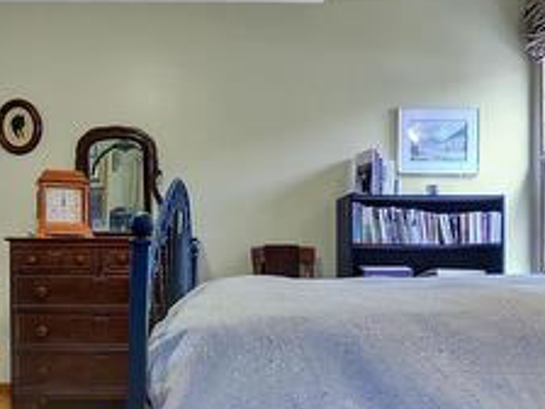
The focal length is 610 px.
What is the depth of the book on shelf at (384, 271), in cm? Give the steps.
Edges: (360, 271), (414, 271)
Real size ~ 28.3 cm
Size in pixels = 414 - 360 = 54 px
Distance from the camera = focal length * real size / size in pixels = 610 * 28.3 / 54 = 319.7 cm
